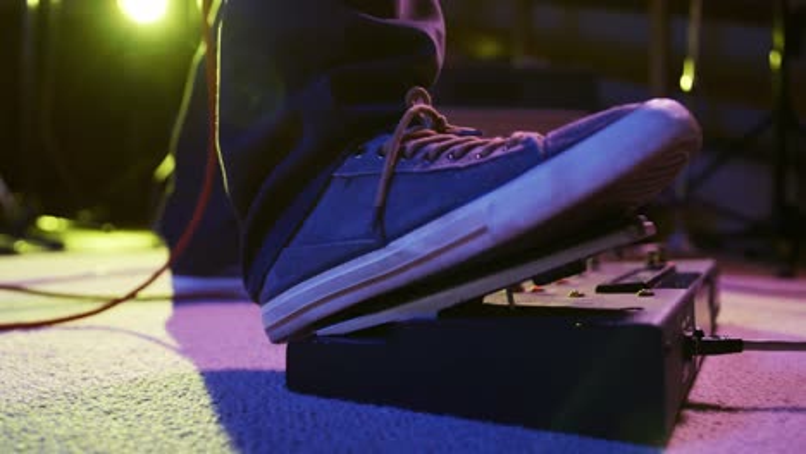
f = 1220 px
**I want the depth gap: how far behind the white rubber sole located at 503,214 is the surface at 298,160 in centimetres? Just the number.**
11.4

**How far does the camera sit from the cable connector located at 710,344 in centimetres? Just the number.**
84.9

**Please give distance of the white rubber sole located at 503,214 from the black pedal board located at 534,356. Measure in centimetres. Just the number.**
8.9

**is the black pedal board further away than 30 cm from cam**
yes

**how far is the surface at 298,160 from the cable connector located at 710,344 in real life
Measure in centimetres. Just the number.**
31.6

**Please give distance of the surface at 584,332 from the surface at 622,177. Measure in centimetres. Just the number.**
9.5

